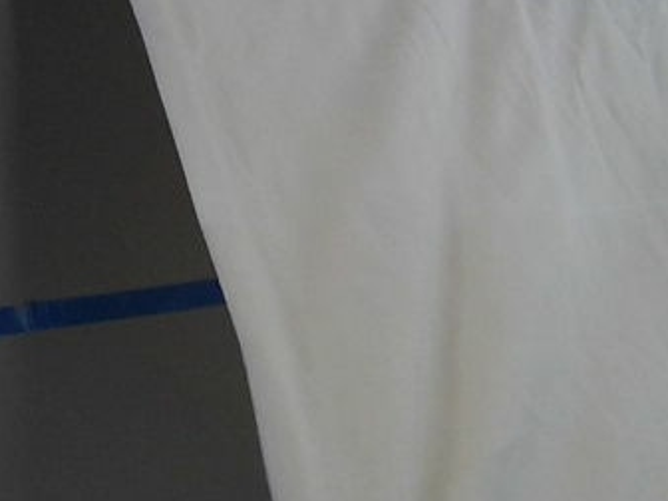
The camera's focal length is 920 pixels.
- how far away is the spot at pixel <94, 317> from the camera in this shot
In inches, please.
- 13.0 inches
- How far from the camera would you say the spot at pixel <613, 179> is, in inches?
- 13.5 inches
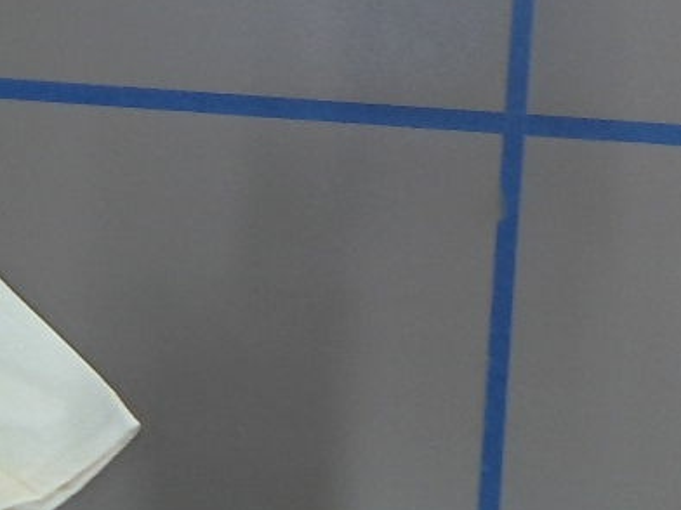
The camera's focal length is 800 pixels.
- how far away is the spot at pixel <568, 0> from the camera in this shot
In inches, please.
- 14.8 inches
- How far from the camera would you say the spot at pixel <103, 472> is, in inches?
- 14.5 inches
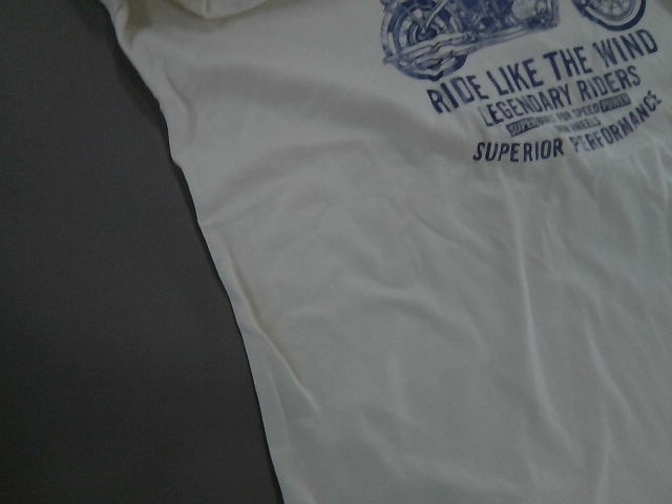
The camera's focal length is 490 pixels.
- how far away is the spot at pixel <406, 434> from the camera in this shot
In inches, please.
- 9.6 inches
- How far from the camera would you say the spot at pixel <578, 284> is, in inches?
- 10.3 inches
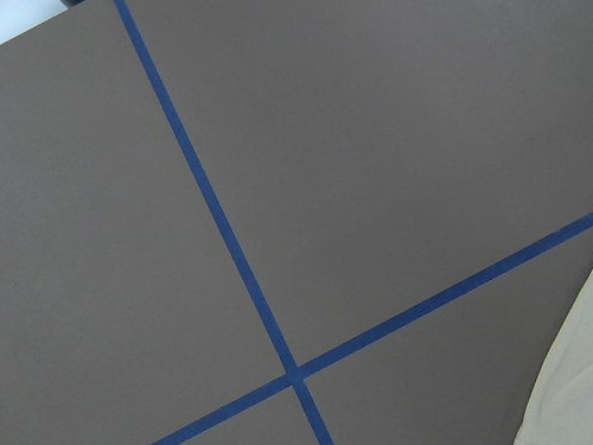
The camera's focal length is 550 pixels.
- how far away is the spot at pixel <459, 156> from the camera in this shot
In inches, please.
- 17.7 inches
- How far from the camera would you say the spot at pixel <553, 163> is, in inches?
- 17.2 inches
